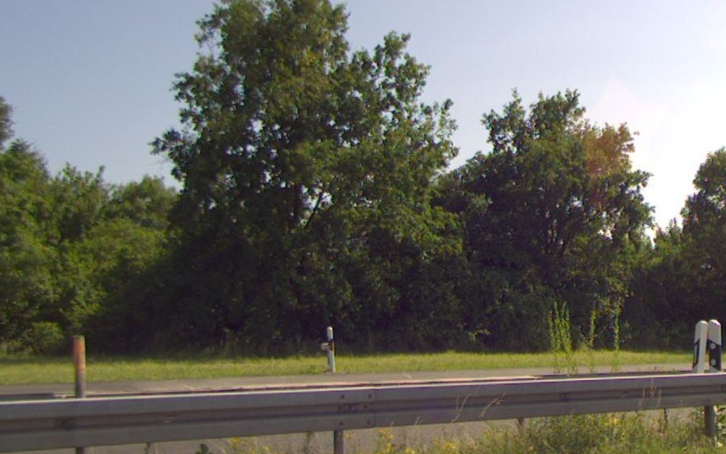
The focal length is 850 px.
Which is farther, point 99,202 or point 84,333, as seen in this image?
point 99,202

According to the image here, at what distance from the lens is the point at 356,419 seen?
660cm

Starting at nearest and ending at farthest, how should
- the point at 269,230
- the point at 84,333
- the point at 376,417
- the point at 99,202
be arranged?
the point at 376,417 → the point at 269,230 → the point at 84,333 → the point at 99,202

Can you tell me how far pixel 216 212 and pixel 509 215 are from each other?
10622 mm

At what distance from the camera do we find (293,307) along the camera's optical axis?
97.7 feet

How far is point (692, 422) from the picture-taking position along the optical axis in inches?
324

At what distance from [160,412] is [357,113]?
25312 millimetres

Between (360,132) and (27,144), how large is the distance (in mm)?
12240

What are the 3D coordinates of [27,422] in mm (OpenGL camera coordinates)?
(-2128, -1226, -5903)

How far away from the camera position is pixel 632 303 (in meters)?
33.3

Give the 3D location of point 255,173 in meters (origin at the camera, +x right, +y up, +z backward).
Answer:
(-3.27, 1.60, -28.35)

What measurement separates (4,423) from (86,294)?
1172 inches

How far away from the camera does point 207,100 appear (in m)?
31.2

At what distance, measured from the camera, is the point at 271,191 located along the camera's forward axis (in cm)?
2783

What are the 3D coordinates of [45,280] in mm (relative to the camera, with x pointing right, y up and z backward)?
(-11347, -1955, -33602)

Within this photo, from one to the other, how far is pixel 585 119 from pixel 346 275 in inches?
567

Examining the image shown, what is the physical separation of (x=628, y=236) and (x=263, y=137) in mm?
14224

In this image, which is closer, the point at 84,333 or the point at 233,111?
the point at 233,111

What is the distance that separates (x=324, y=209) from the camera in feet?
95.2

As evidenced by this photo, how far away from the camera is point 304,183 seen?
31.0m

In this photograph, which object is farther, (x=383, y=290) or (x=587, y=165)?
(x=587, y=165)

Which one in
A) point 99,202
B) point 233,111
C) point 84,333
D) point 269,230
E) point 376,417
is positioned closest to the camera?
point 376,417

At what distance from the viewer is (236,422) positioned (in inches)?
247
